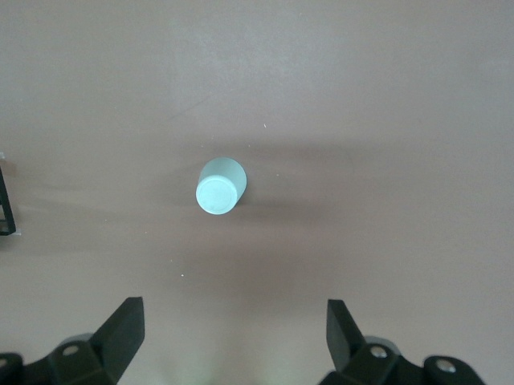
Give the depth of the light blue cup relative to the camera. -> approximately 16.3 in
Estimate the left/right move needed to align the gripper with the light blue cup. -> 1.4 in to the left
Does pointing the jaws straight at the light blue cup require an upward or a downward shift in the gripper camera image? -> up
